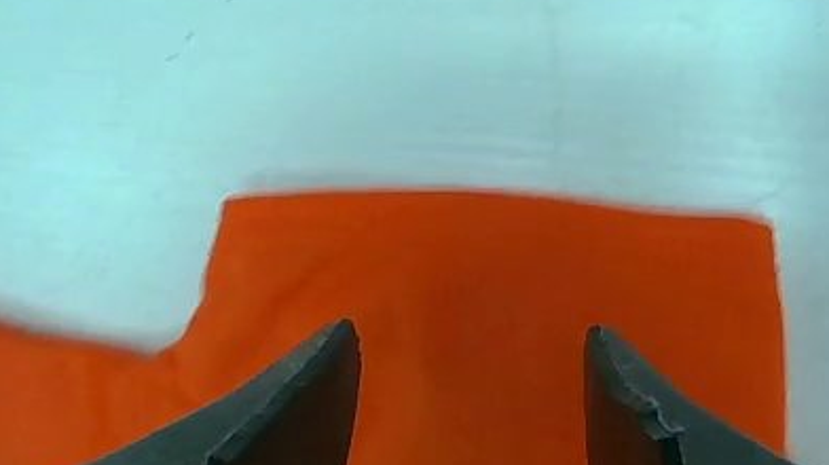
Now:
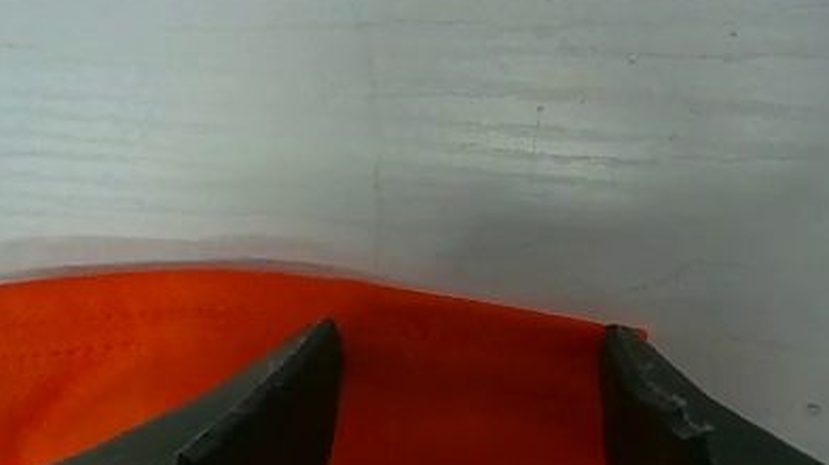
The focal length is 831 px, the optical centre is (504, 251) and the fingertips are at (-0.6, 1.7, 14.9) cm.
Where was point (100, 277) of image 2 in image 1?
[342, 193]
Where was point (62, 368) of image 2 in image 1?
[312, 262]
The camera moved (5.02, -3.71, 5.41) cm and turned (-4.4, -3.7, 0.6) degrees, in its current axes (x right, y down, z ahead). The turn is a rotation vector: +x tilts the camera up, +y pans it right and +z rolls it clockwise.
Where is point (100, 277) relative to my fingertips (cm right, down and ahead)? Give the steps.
Same point in image 1: (342, 193)
Lens distortion: small
Without the rotation = (342, 193) rotated by (4.4, 3.7, -0.6) degrees = (395, 131)
Disparity in x = 395 − 100 = 295 px
Pixels from centre = 395 − 504 = -109 px
Depth = (focal length × move right − pixels from centre × move ahead) / disparity = (831 × 5.02 − (-109) × 5.41) / 295 = (4171.62 − (-589.69)) / 295 = 4761.31 / 295 = 16.1 cm
Right of the camera = (x − centre x) × depth / focal length = (100 − 504) × 16.1 / 831 = -7.8 cm
Down from the camera = (y − centre y) × depth / focal length = (277 − 251) × 16.1 / 831 = 0.5 cm
Offset = (right, down, depth) − fingertips = (-7.8, 0.5, 16.1) − (-0.6, 1.7, 14.9) = (-7.2, -1.2, 1.2) cm
Between the fingers? no
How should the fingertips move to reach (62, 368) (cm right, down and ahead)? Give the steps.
Same point in image 1: (312, 262)
Lens distortion: small
Without the rotation = (312, 262) rotated by (4.4, 3.7, -0.6) degrees = (367, 200)
Disparity in x = 367 − 62 = 305 px
Pixels from centre = 367 − 504 = -137 px
Depth = (focal length × move right − pixels from centre × move ahead) / disparity = (831 × 5.02 − (-137) × 5.41) / 305 = (4171.62 − (-741.17)) / 305 = 4912.79 / 305 = 16.1 cm
Right of the camera = (x − centre x) × depth / focal length = (62 − 504) × 16.1 / 831 = -8.6 cm
Down from the camera = (y − centre y) × depth / focal length = (368 − 251) × 16.1 / 831 = 2.3 cm
Offset = (right, down, depth) − fingertips = (-8.6, 2.3, 16.1) − (-0.6, 1.7, 14.9) = (-8.0, 0.6, 1.2) cm
Between the fingers? no
